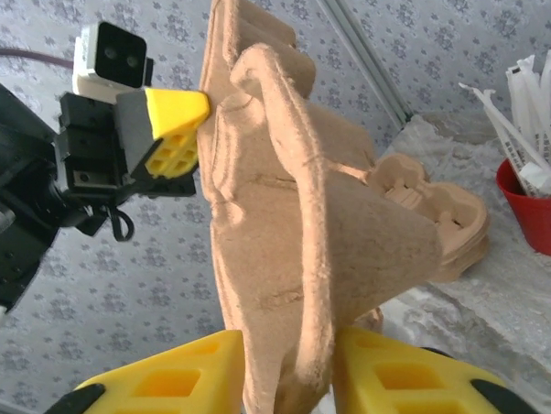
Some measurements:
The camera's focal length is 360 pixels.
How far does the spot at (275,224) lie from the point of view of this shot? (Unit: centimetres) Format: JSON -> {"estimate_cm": 15}
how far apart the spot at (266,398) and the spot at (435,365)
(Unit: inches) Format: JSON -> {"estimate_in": 3}
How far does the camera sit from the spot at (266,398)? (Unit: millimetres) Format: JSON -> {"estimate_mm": 116}
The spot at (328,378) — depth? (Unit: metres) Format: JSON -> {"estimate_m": 0.07}
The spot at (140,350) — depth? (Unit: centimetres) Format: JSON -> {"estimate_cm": 74}
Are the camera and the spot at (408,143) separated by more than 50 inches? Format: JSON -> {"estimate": false}
